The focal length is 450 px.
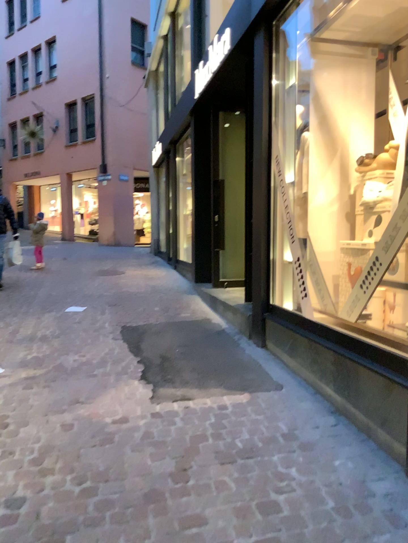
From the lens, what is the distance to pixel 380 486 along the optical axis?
2.01m

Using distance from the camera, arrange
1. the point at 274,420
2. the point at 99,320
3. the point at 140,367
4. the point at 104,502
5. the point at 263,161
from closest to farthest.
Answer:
the point at 104,502, the point at 274,420, the point at 140,367, the point at 263,161, the point at 99,320

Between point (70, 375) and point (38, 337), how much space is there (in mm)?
1014

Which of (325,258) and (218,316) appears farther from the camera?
(218,316)

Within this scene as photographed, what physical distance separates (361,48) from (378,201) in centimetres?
161

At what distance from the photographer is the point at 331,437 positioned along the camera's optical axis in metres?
2.43

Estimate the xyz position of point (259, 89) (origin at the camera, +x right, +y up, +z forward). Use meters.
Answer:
(0.50, 1.56, 3.98)

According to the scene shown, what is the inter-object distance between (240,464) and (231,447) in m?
0.15

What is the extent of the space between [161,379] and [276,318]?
3.73 feet

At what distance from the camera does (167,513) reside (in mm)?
1812

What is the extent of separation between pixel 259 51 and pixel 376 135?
1310 mm

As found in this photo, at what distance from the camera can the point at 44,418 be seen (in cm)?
270

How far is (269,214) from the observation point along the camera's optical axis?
3979mm

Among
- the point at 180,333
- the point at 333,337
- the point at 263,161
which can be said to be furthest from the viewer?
the point at 180,333

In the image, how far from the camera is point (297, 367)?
3312 mm

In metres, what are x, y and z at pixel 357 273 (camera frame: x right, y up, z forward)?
(1.31, -0.07, 3.83)

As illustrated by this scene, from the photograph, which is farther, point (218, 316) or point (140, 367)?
point (218, 316)

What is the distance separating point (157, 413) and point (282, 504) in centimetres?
104

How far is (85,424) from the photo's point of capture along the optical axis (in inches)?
103

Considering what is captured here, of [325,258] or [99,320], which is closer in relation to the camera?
[325,258]

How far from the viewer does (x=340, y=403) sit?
8.83 ft

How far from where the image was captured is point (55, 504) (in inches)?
74.6

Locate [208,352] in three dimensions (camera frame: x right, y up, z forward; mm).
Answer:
(43, -734, 3805)
